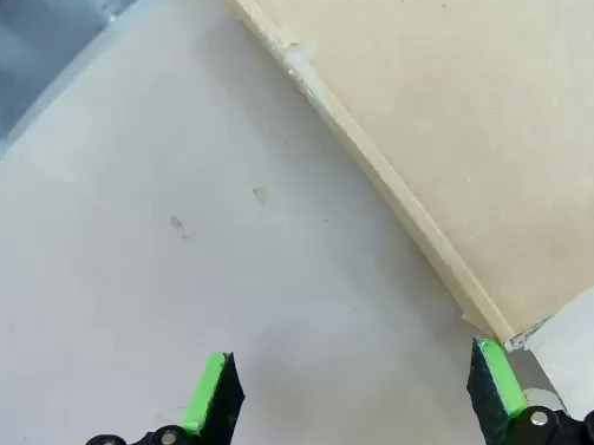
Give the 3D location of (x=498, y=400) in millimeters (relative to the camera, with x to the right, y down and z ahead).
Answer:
(54, 48, 100)

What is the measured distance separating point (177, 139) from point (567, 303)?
0.817 ft

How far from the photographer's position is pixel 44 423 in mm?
284

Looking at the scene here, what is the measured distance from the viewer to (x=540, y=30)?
5.14 inches

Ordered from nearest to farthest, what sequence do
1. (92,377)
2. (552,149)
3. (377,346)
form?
(552,149), (377,346), (92,377)

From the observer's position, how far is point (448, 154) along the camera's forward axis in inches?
5.29

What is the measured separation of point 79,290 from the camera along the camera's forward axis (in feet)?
0.941

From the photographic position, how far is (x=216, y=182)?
0.270 metres

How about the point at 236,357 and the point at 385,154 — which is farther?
the point at 236,357

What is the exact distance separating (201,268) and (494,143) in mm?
192

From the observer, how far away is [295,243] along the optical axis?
9.91 inches

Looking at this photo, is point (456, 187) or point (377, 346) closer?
point (456, 187)

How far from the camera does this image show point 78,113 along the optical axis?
0.311 m

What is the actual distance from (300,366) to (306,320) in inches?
1.09

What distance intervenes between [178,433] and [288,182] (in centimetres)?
18.1

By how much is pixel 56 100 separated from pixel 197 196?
0.584 feet

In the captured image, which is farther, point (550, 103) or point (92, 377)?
point (92, 377)

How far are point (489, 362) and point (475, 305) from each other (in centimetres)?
2.0

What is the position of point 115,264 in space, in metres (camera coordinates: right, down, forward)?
(-0.128, 0.029, 0.281)

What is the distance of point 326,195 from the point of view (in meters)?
0.251

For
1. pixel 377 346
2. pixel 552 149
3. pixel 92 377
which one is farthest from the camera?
pixel 92 377

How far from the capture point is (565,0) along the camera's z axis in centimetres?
12.9

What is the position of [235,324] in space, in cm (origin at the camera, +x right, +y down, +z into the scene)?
(-3.8, 6.2, 25.4)
